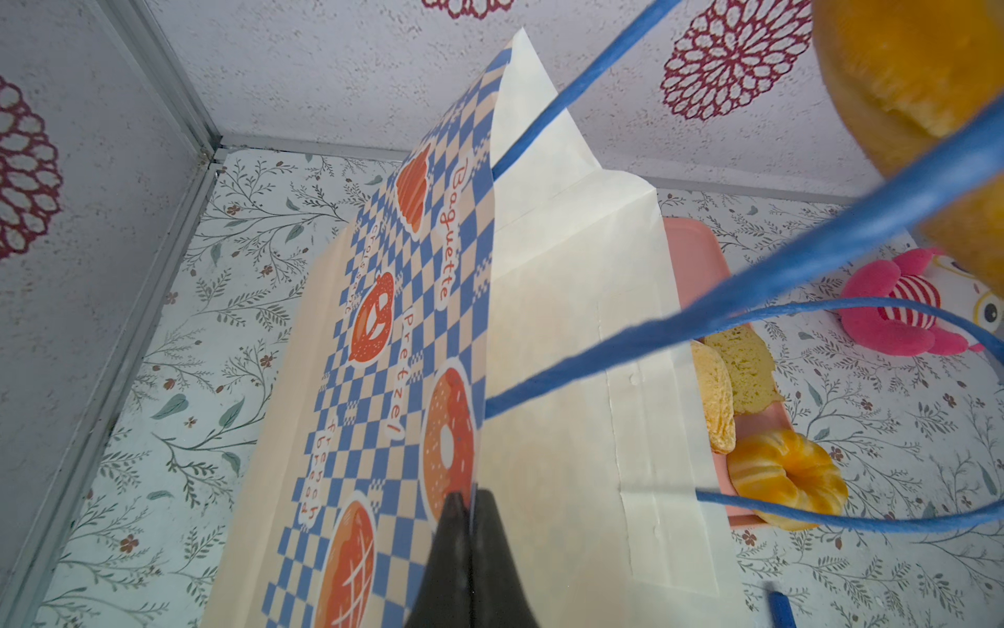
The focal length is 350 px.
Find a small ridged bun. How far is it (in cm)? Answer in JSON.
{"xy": [712, 371], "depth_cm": 39.2}
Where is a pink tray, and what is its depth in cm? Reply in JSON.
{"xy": [695, 254], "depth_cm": 52.2}
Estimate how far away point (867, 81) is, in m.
0.154
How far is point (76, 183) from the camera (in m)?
0.382
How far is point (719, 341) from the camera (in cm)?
43.7
